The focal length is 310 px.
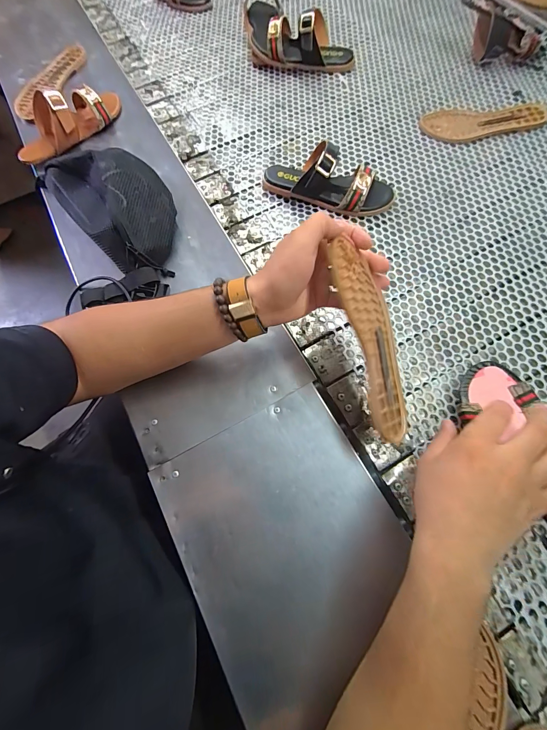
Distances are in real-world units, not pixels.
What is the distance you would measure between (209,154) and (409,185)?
38.6 cm

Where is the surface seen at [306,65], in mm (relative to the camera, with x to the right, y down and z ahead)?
(71, -640, 656)

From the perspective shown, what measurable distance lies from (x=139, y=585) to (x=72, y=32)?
1131 millimetres

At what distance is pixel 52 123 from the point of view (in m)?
0.55

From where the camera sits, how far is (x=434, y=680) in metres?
0.23

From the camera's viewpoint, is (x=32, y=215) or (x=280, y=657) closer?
(x=280, y=657)

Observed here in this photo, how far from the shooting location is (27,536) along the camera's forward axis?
0.26 metres

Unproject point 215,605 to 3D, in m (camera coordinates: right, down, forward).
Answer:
(-0.064, 0.262, 0.335)

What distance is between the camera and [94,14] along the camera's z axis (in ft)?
2.63

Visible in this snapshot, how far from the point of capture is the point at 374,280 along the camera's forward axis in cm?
36.9

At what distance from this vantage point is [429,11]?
2.427 feet

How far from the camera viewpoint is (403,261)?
500 mm

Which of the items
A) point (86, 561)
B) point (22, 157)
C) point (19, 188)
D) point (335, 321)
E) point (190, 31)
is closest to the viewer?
point (86, 561)

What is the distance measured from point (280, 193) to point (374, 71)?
15.97 inches

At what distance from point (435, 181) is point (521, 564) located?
1.969 feet

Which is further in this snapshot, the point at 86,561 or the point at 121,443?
the point at 121,443

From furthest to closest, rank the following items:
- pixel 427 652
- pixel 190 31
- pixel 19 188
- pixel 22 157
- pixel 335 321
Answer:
1. pixel 19 188
2. pixel 190 31
3. pixel 22 157
4. pixel 335 321
5. pixel 427 652

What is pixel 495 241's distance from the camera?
0.50 metres

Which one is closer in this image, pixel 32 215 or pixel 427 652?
pixel 427 652

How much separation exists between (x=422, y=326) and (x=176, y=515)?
1.394ft

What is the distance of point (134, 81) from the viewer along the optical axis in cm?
69.6

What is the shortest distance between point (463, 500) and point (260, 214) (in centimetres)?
51.5

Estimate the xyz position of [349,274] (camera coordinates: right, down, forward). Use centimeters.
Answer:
(8.2, -9.9, 33.5)
